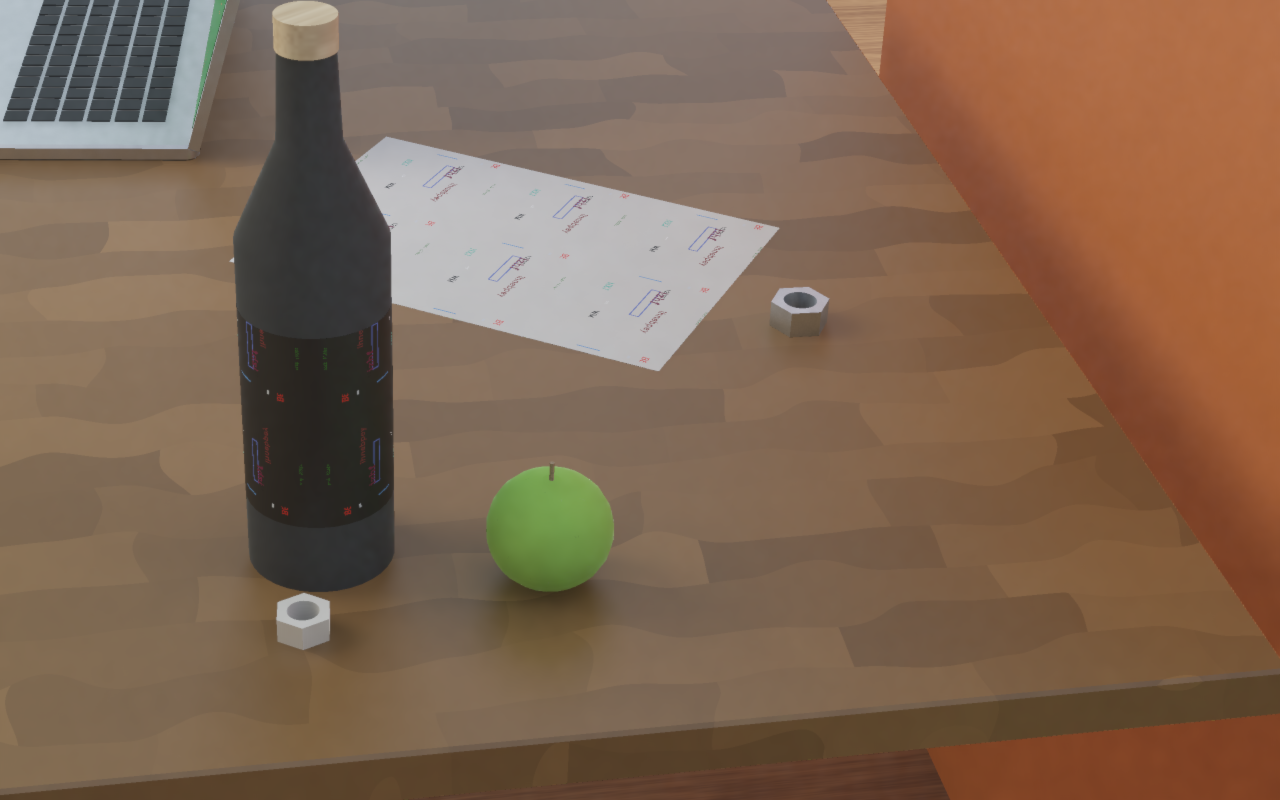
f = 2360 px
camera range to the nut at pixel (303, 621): 1.167 meters.
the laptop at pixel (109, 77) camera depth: 1.710 meters.
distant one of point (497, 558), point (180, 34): Point (180, 34).
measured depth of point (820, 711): 1.147 meters.
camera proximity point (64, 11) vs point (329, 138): Point (329, 138).
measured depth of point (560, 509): 1.186 meters.
